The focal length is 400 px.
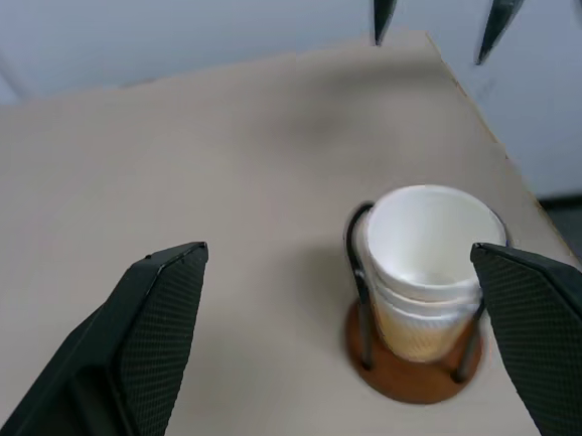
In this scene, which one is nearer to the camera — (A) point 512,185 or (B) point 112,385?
(B) point 112,385

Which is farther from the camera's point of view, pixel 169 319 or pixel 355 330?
pixel 355 330

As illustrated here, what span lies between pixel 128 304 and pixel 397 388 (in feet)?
0.842

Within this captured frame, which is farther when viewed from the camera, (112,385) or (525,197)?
(525,197)

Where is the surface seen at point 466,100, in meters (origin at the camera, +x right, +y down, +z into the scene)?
(0.222, -0.149, 0.499)

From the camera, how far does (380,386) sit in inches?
10.98

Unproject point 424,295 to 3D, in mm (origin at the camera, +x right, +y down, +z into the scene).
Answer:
(69, 40, 204)

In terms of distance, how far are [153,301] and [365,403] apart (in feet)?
0.841

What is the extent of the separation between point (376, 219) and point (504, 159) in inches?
10.51

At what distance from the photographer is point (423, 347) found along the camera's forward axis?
0.260m

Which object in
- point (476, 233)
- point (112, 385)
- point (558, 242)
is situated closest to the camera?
point (112, 385)

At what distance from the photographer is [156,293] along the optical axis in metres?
0.071

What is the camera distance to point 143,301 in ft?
0.218

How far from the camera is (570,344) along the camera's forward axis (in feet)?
0.212

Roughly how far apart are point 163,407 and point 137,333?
0.020 meters

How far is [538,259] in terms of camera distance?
0.081 meters

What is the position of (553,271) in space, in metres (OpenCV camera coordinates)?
(0.050, 0.010, 0.073)

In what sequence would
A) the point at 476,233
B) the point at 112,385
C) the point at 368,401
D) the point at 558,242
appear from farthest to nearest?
the point at 558,242, the point at 368,401, the point at 476,233, the point at 112,385

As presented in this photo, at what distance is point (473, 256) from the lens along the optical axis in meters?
0.105

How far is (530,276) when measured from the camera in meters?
0.077

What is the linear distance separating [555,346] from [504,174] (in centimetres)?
38.9

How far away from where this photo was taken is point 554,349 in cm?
6.9

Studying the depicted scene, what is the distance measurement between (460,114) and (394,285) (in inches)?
13.80
